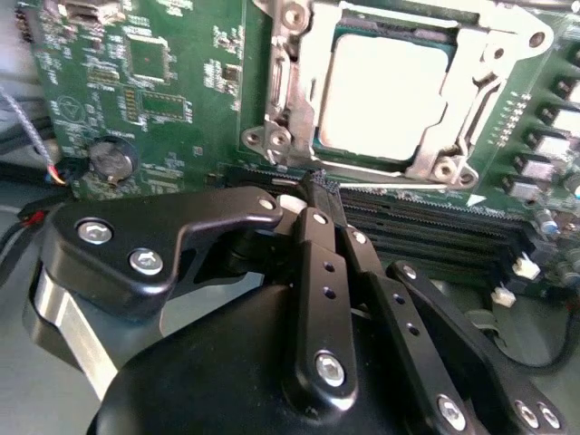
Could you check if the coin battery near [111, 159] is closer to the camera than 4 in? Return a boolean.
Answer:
false
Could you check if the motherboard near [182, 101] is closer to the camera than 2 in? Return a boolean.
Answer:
false
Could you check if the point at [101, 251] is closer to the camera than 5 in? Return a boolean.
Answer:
true
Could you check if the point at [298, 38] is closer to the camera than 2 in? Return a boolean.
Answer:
false
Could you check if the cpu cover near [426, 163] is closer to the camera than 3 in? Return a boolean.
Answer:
false
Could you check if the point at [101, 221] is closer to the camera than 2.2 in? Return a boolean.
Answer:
false
